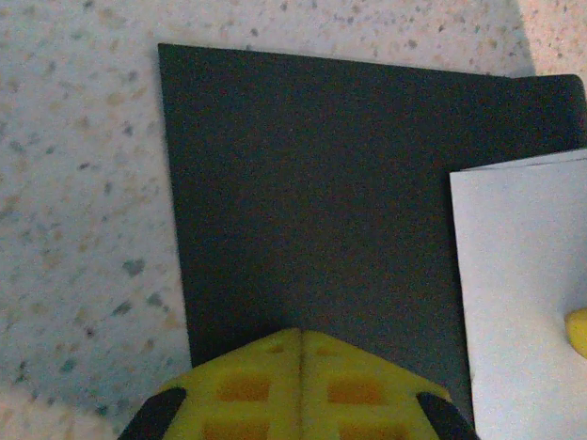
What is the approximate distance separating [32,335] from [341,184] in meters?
0.079

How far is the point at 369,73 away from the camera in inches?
4.25

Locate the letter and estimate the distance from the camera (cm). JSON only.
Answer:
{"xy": [525, 275], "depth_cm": 13.3}

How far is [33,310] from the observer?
0.235 ft

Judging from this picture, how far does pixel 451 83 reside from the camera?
122 millimetres

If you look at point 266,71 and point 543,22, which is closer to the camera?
point 266,71

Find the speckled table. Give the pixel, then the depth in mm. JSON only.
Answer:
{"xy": [70, 180], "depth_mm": 75}

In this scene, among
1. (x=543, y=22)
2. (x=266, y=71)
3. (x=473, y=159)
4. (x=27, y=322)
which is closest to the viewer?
(x=27, y=322)

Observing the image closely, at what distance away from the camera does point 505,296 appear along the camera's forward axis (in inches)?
5.06

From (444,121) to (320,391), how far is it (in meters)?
0.095

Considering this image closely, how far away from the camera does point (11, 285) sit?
70mm

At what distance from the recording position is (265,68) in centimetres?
9.4

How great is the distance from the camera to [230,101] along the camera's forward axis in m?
0.090

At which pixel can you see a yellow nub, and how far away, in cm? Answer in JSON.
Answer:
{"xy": [583, 334], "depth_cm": 13.4}

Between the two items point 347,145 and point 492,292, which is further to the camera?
point 492,292

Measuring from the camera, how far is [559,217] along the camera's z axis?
13.9cm

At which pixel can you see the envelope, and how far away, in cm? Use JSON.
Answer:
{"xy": [525, 246], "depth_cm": 13.3}

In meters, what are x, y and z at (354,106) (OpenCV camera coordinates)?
(0.017, -0.033, 0.105)

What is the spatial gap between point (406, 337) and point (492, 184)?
0.061 meters

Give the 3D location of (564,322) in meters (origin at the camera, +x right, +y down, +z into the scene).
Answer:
(0.106, 0.040, 0.141)

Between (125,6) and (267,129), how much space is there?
0.041 metres
